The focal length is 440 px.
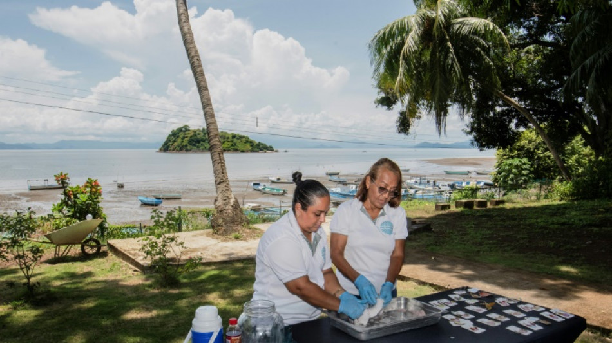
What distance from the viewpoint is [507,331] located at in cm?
262

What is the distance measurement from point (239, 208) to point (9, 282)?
16.8 ft

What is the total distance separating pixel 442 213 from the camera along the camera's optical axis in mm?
14953

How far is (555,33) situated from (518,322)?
1915cm

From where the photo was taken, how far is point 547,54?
60.4ft

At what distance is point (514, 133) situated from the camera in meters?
20.2

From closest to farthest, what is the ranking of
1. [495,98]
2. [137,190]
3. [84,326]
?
1. [84,326]
2. [495,98]
3. [137,190]

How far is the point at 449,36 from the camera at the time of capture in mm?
16484

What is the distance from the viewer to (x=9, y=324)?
5051mm

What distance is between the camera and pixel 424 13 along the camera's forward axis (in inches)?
638

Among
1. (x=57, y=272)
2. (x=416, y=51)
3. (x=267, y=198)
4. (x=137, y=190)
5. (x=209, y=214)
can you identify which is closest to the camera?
(x=57, y=272)

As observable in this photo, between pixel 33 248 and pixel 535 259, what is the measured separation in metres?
8.30

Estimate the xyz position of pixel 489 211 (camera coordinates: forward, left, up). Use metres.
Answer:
(15.12, -6.27, -1.36)

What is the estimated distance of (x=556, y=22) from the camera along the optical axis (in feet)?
58.4

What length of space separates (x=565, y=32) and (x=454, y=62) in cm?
384

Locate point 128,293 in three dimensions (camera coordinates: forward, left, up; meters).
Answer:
(6.27, 2.51, -1.72)

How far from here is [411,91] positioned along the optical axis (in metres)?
16.7

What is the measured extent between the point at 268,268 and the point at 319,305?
0.37 m

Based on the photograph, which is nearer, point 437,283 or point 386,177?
point 386,177

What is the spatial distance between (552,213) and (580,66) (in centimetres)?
470

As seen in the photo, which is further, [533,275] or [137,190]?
[137,190]

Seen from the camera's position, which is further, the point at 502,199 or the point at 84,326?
the point at 502,199

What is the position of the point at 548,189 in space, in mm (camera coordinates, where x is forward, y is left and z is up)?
(20016, -10949, -814)
